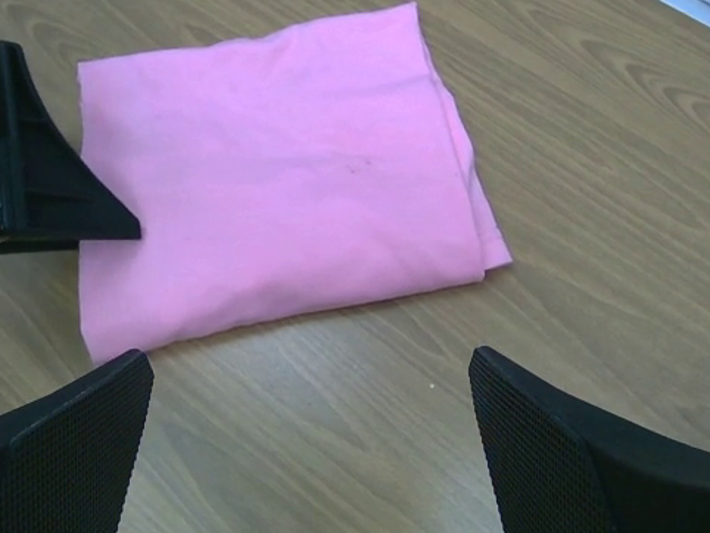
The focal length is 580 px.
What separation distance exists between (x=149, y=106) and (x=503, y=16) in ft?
0.878

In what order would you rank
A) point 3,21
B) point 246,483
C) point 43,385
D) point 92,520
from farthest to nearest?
point 3,21 → point 43,385 → point 246,483 → point 92,520

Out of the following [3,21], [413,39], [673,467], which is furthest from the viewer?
[3,21]

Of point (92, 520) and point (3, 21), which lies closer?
point (92, 520)

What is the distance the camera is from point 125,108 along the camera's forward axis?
1.376 ft

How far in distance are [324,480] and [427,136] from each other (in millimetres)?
229

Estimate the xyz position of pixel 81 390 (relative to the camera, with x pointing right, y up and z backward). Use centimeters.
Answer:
(-5.4, -2.5, -11.1)

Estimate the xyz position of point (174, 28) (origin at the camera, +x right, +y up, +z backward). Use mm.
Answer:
(-141, 185, -451)

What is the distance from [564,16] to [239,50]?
24.0 centimetres

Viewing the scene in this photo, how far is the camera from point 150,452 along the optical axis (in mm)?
339

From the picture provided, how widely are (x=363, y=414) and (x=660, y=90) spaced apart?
29.9 cm

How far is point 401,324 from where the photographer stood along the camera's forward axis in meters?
0.360

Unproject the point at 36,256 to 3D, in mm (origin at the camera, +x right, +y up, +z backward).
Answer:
(-219, 7, -389)

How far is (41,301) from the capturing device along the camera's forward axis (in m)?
0.377

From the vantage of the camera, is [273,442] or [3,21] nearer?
[273,442]

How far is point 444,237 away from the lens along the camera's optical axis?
14.35 inches

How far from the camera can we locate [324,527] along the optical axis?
0.321m

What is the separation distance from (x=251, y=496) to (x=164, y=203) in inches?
7.66

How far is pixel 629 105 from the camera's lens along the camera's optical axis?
0.406 m

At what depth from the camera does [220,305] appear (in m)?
0.357

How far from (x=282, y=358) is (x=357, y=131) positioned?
0.158 meters

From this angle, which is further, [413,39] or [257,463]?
[413,39]

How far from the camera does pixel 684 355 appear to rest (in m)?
0.345
